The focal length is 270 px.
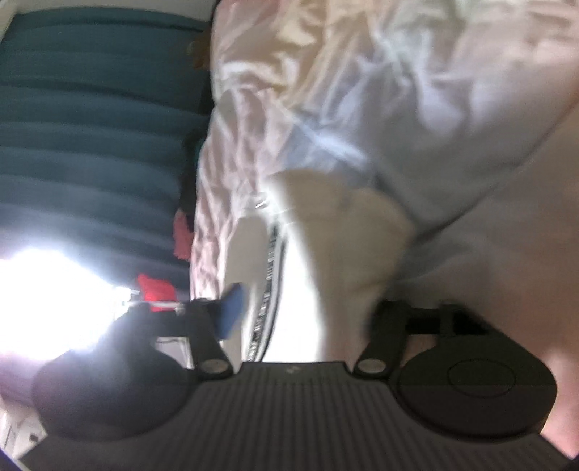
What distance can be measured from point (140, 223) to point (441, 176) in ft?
4.756

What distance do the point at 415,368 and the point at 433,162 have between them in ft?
0.424

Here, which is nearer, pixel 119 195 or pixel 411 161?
pixel 411 161

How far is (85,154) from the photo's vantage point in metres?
1.056

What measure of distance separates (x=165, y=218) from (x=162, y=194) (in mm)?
129

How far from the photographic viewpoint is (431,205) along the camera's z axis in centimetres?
14.3

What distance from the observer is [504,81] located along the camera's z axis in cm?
10.0

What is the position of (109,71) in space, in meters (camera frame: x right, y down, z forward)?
(-0.996, -0.839, 1.009)

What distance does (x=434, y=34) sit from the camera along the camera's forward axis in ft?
0.446

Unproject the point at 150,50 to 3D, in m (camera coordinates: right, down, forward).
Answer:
(-0.788, -0.962, 1.076)

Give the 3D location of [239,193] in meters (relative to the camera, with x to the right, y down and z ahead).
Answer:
(-0.085, -0.052, 0.405)

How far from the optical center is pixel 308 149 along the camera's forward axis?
262 mm

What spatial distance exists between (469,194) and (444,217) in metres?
0.020

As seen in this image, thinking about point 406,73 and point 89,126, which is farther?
point 89,126

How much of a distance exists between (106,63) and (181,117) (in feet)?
1.939

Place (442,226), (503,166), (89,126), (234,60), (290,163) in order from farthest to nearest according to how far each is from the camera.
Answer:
(89,126) → (234,60) → (290,163) → (442,226) → (503,166)

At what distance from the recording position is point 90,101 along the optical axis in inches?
39.44

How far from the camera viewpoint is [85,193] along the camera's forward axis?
110.1cm

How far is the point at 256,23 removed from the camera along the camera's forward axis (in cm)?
38.3

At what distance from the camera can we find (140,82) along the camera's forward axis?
1.104 meters

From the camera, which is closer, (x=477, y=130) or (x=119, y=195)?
(x=477, y=130)

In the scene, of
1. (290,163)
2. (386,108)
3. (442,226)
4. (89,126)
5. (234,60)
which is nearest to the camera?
(442,226)

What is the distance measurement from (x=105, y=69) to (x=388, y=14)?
1531mm
